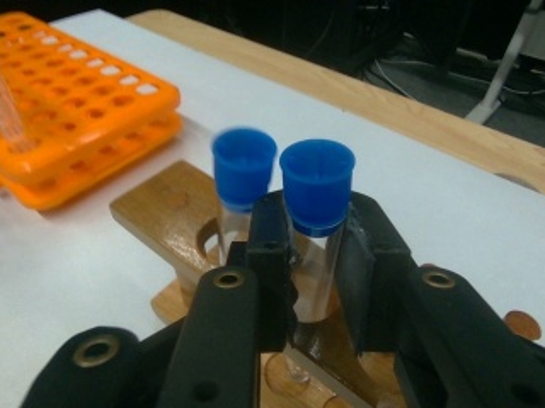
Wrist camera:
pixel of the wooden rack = [172, 211]
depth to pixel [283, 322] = 77 mm
